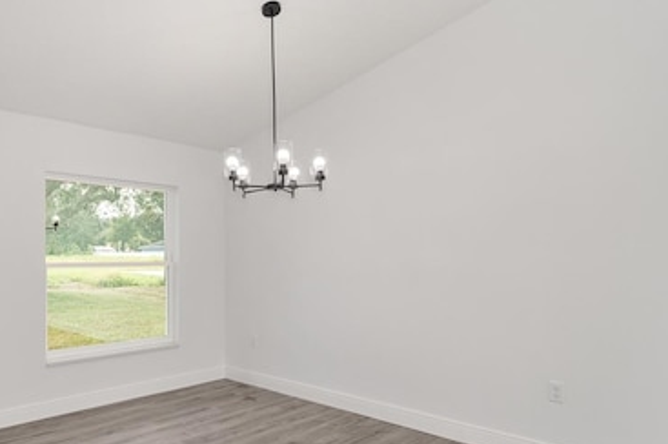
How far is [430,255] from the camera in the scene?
412 centimetres

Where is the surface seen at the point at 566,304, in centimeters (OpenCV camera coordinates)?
(151, 58, 357)

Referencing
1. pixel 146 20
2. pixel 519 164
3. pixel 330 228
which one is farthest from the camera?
pixel 330 228

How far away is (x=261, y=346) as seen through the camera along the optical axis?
511 cm

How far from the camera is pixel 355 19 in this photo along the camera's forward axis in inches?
151

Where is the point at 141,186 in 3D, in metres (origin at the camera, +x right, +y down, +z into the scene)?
(-2.00, -0.37, 4.79)

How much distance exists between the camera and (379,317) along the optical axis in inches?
171

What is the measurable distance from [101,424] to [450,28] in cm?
425

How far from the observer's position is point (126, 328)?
463 centimetres

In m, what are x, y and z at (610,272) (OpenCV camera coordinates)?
(1.70, 0.34, 3.45)

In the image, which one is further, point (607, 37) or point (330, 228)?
point (330, 228)

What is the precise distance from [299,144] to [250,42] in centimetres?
143

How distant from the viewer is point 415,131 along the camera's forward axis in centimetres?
430

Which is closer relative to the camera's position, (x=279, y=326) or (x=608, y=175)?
(x=608, y=175)

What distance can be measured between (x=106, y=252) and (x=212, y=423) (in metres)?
2.00

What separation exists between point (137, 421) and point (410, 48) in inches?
153

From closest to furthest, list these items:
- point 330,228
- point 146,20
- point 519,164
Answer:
point 146,20 → point 519,164 → point 330,228

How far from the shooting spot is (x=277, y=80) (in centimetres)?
435

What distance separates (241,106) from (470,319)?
275 cm

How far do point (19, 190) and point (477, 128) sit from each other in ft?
12.1

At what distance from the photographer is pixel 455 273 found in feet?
13.1

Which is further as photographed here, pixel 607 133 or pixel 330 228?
pixel 330 228

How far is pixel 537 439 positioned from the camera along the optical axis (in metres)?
3.56
